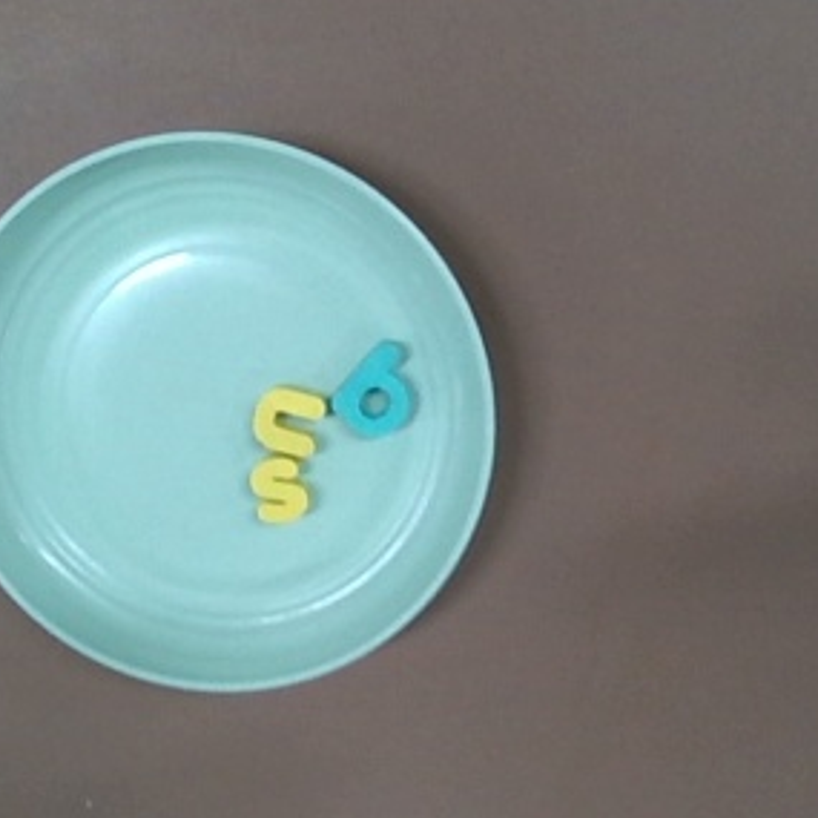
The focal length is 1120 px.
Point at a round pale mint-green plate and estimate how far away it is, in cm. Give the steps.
Pixel: (179, 276)
Opposite edges: (11, 209), (415, 613)
Apparent size = √((415 - 11)² + (613 - 209)²) = 571 px
Physical size ≈ 19.7 cm
Depth = focal length · physical size / apparent size = 1120 · 19.7 / 571 = 38.6 cm
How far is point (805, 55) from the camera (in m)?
0.364
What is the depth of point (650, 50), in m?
0.368
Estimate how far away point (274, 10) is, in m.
0.376
